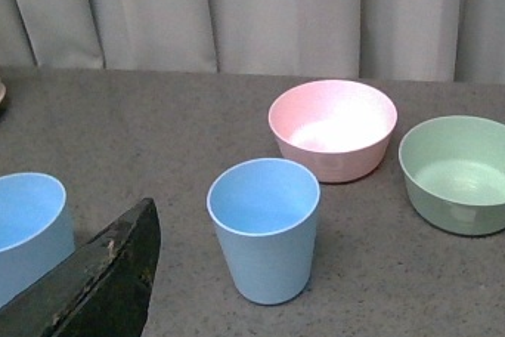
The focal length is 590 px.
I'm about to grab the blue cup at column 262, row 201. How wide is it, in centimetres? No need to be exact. 7 centimetres.
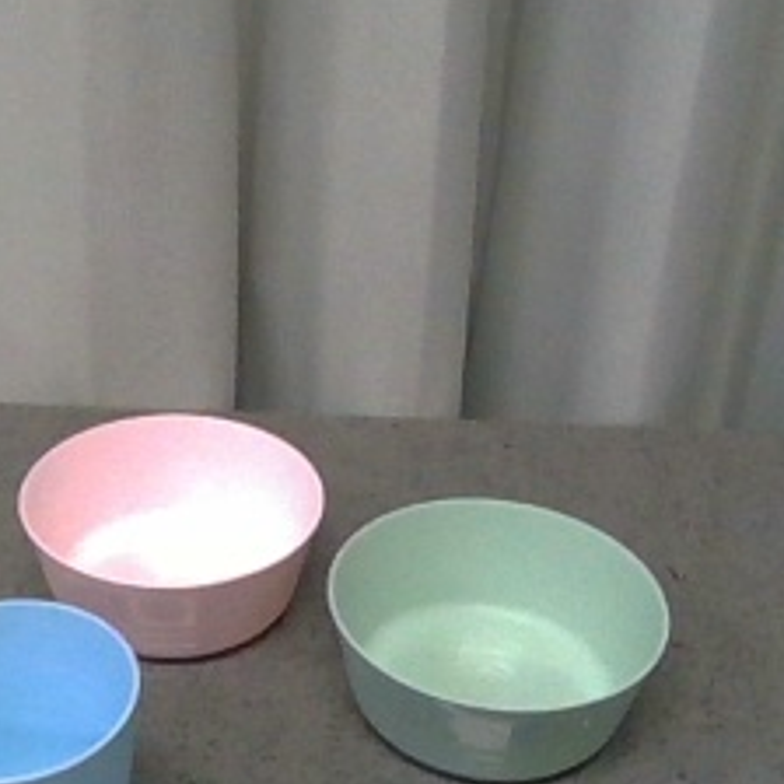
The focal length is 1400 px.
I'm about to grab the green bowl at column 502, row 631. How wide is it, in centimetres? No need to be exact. 12 centimetres.
